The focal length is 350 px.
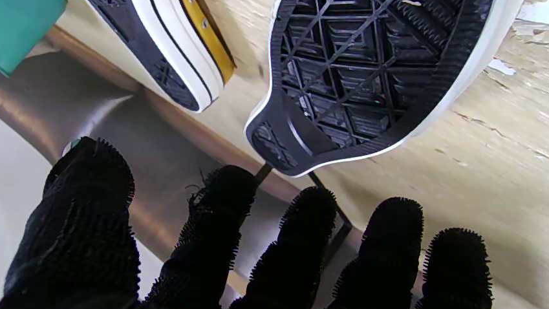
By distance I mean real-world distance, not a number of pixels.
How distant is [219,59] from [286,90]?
4.76 inches

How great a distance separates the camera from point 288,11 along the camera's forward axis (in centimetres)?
15.3

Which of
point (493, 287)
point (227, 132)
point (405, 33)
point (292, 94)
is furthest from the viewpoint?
point (227, 132)

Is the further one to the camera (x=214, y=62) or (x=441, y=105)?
(x=214, y=62)

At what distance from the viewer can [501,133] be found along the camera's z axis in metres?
0.207

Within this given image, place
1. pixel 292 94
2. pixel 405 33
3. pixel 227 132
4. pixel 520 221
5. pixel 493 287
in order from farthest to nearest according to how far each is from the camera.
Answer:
pixel 227 132
pixel 493 287
pixel 520 221
pixel 292 94
pixel 405 33

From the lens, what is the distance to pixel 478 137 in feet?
0.725

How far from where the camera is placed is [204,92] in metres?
0.297

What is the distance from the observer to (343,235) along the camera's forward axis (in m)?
0.534

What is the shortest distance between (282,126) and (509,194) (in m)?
0.154

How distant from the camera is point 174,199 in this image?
576 mm

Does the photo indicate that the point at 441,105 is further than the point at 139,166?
No

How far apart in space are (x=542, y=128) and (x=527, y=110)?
0.53 inches

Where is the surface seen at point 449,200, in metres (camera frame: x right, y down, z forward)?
(0.140, 0.037, 0.306)

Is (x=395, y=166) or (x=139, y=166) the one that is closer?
(x=395, y=166)

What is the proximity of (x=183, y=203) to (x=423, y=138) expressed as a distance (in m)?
0.415

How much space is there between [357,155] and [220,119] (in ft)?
1.170

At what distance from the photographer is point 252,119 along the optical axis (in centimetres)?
26.0

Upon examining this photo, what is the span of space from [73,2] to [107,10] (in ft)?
1.085

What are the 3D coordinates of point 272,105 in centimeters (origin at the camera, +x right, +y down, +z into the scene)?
(-0.2, -3.1, 22.2)

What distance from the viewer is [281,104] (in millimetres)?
211

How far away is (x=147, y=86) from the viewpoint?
64.3cm

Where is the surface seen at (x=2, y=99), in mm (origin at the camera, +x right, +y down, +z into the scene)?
(-536, -107, 633)
